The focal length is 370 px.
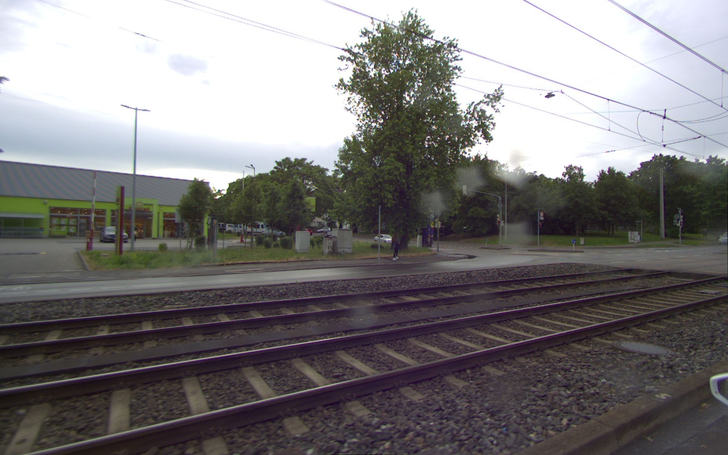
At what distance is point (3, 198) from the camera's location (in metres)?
38.7

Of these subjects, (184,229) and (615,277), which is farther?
(184,229)

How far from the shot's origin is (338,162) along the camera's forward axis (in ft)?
82.1

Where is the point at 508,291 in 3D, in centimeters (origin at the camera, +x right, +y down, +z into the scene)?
(384, 160, 1012)

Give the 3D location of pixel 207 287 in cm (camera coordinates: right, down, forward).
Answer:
(-378, 132, 889)

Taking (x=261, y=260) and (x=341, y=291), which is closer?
(x=341, y=291)

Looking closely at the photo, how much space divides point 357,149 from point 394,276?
47.7ft

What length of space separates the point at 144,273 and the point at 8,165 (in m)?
38.4

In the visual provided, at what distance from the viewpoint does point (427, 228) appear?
32049 mm

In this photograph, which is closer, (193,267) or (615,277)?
(615,277)

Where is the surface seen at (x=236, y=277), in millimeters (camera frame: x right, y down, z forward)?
(-4487, 1550, 12832)

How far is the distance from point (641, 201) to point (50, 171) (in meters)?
84.1

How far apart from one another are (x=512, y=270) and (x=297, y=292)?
8.42 metres

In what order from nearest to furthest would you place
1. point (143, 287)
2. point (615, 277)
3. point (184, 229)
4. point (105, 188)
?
point (143, 287) < point (615, 277) < point (184, 229) < point (105, 188)

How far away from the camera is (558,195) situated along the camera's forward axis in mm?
51738

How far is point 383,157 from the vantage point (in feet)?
88.8

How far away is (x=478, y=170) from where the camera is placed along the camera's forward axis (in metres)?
59.8

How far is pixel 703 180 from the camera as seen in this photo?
56.3 m

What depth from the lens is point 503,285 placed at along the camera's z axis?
11.7 m

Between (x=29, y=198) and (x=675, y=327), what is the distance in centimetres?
5350

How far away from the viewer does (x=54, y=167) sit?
41196mm

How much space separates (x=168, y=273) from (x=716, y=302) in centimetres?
1707

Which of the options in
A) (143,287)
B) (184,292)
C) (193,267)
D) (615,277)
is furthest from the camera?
(193,267)
